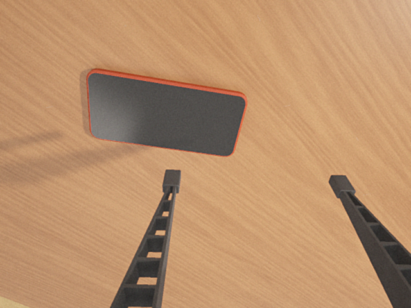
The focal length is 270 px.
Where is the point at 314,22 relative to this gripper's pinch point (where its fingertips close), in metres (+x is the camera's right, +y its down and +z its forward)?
(0.053, -0.118, 0.036)

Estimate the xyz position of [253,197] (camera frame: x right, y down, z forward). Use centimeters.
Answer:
(5.6, 5.1, 31.9)

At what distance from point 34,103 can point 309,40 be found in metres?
0.250

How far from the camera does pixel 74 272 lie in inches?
15.67

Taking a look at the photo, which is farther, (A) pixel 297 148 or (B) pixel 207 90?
(A) pixel 297 148

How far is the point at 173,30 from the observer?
22.0 centimetres

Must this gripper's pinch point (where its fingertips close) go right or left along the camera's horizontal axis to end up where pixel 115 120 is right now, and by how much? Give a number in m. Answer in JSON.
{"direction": "left", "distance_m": 0.116}

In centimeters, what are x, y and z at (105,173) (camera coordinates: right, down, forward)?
(-10.9, 2.1, 29.9)

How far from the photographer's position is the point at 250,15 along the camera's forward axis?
8.44 inches

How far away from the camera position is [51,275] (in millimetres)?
401

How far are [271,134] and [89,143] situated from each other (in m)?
0.183

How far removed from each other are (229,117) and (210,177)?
0.258 feet

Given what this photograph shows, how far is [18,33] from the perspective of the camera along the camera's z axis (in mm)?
221

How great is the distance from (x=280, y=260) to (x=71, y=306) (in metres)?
0.345

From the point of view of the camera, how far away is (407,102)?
25.5 cm

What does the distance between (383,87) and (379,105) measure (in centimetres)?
1.8

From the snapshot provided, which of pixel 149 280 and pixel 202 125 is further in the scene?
pixel 149 280

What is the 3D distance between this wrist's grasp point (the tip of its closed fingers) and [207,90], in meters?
0.096

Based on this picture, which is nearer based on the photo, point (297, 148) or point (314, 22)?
point (314, 22)

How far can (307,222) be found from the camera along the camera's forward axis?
1.121ft

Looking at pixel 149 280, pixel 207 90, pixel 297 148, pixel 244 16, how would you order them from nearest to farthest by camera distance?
1. pixel 244 16
2. pixel 207 90
3. pixel 297 148
4. pixel 149 280

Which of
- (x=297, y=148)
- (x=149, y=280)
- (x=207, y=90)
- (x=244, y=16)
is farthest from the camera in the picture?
(x=149, y=280)

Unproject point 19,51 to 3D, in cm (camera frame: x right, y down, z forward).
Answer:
(-15.5, -8.5, 22.9)

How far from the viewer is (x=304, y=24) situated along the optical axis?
0.218m

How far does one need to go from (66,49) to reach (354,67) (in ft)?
0.801

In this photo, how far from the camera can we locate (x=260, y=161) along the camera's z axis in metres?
0.291

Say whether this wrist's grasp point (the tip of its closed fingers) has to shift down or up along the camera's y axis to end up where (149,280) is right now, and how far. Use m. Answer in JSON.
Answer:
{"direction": "down", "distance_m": 0.173}
